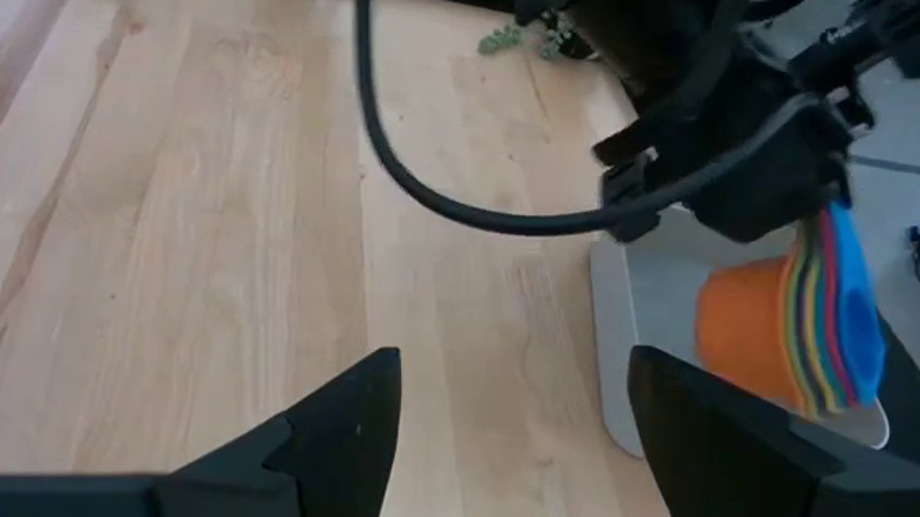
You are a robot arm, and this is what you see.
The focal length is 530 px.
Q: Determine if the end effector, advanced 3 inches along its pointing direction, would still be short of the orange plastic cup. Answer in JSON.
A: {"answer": true}
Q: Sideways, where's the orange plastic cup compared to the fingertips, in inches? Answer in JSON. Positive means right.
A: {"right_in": 5.7}
